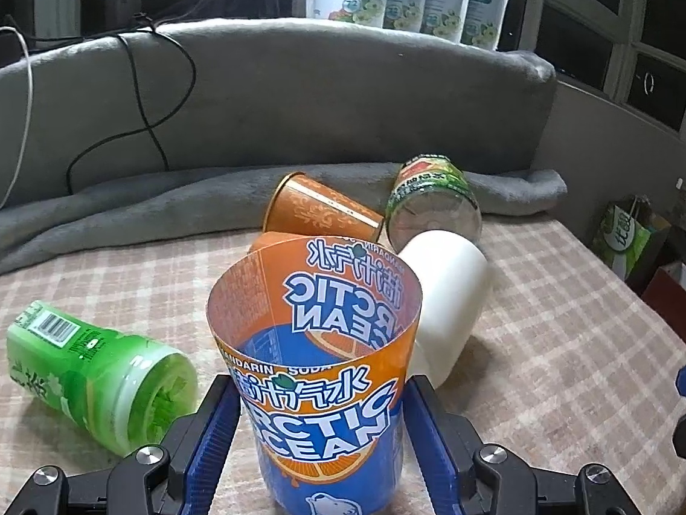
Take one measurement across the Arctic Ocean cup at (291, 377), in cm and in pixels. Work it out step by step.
True size: about 4.9 cm
Opposite edges: (228, 369), (401, 392)
Apparent size = sqrt((401 - 228)^2 + (392 - 369)^2) = 175 px
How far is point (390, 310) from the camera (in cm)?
12.5
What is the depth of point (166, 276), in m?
0.296
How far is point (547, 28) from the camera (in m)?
1.011
